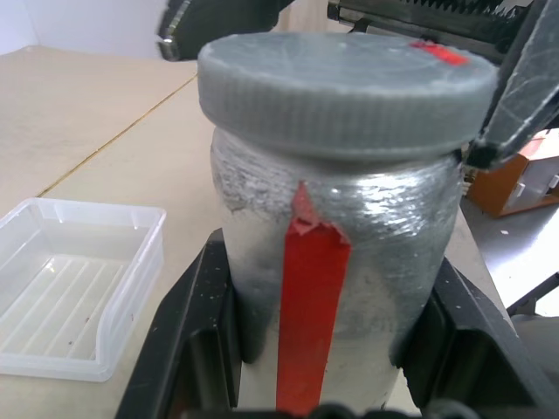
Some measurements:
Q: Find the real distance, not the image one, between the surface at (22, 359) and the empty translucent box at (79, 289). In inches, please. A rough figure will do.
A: A straight line from the surface at (22, 359) to the empty translucent box at (79, 289) would be 2 in long.
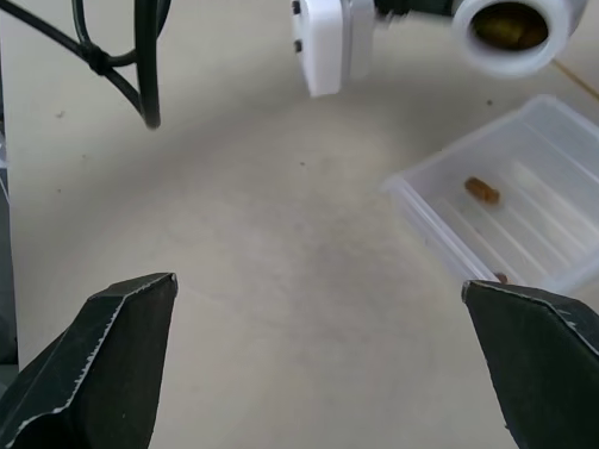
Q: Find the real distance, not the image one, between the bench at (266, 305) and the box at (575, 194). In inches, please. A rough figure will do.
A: A straight line from the bench at (266, 305) to the box at (575, 194) would be 7 in long.
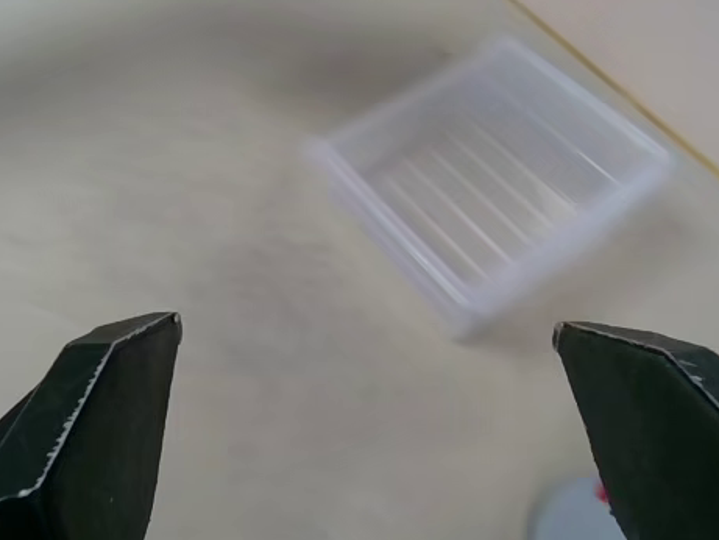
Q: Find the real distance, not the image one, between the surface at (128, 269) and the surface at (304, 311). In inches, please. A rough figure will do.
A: A straight line from the surface at (128, 269) to the surface at (304, 311) would be 3 in long.
